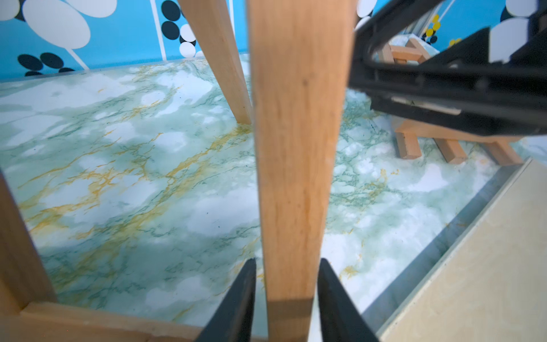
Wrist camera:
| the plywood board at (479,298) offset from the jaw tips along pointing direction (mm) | 31 |
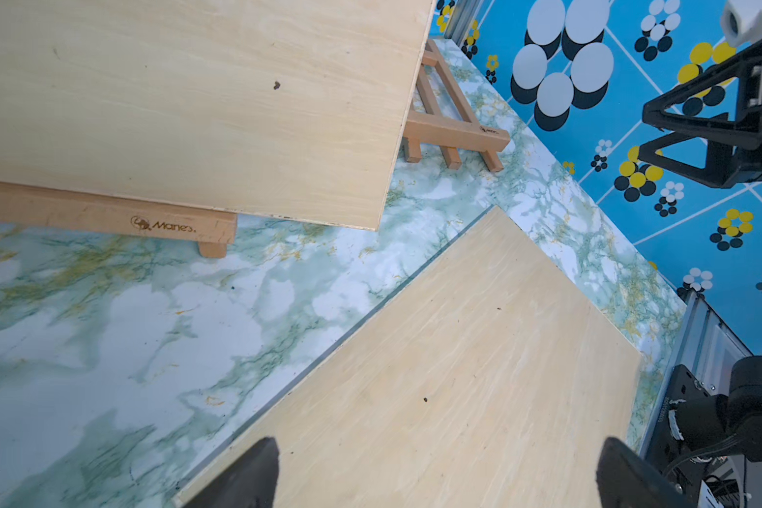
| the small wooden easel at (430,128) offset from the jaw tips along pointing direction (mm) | 432 |
